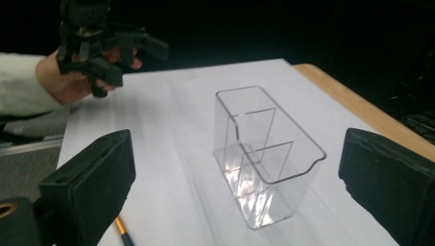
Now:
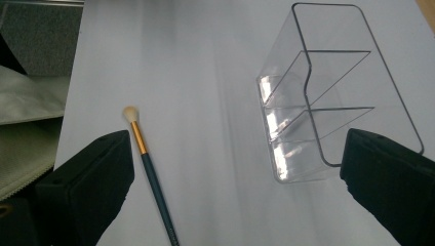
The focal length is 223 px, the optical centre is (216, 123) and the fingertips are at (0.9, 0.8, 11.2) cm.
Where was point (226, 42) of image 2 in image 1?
[182, 132]
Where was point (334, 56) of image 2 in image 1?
[253, 116]
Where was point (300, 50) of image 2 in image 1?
[227, 117]
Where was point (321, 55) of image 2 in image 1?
[243, 117]
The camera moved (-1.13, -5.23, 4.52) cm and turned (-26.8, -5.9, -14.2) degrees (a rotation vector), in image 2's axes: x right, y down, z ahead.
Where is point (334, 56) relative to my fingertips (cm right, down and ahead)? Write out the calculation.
Match in image 1: (253, 116)
Lens distortion: small
Without the rotation = (253, 116) rotated by (26.8, 5.9, 14.2) degrees = (299, 16)
Shift in y = 16 − 56 = -40 px
Pixels from centre = 16 − 123 = -107 px
Depth = (focal length × move down − pixels from centre × move ahead) ÷ shift = (223 × (-5.23) − (-107) × 4.52) ÷ (-40) = (-1166.29 − (-483.64)) ÷ (-40) = -682.65 ÷ (-40) = 17.1 cm
Right of the camera = (x − centre x) × depth ÷ focal length = (334 − 216) × 17.1 ÷ 223 = 9.0 cm
Down from the camera = (y − centre y) × depth ÷ focal length = (56 − 123) × 17.1 ÷ 223 = -5.1 cm
From the fingertips = (right, down, depth) − fingertips = (9.0, -5.1, 17.1) − (0.9, 0.8, 11.2) = (8.1, -5.9, 5.9) cm
Would the fingertips close on that exact spot? no
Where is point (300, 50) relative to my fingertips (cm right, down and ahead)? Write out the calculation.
Match in image 1: (227, 117)
Lens distortion: small
Without the rotation = (227, 117) rotated by (26.8, 5.9, 14.2) degrees = (269, 10)
Shift in y = 10 − 50 = -40 px
Pixels from centre = 10 − 123 = -113 px
Depth = (focal length × move down − pixels from centre × move ahead) ÷ shift = (223 × (-5.23) − (-113) × 4.52) ÷ (-40) = (-1166.29 − (-510.76)) ÷ (-40) = -655.53 ÷ (-40) = 16.4 cm
Right of the camera = (x − centre x) × depth ÷ focal length = (300 − 216) × 16.4 ÷ 223 = 6.2 cm
Down from the camera = (y − centre y) × depth ÷ focal length = (50 − 123) × 16.4 ÷ 223 = -5.4 cm
From the fingertips = (right, down, depth) − fingertips = (6.2, -5.4, 16.4) − (0.9, 0.8, 11.2) = (5.3, -6.2, 5.2) cm
Would the fingertips close on that exact spot? no
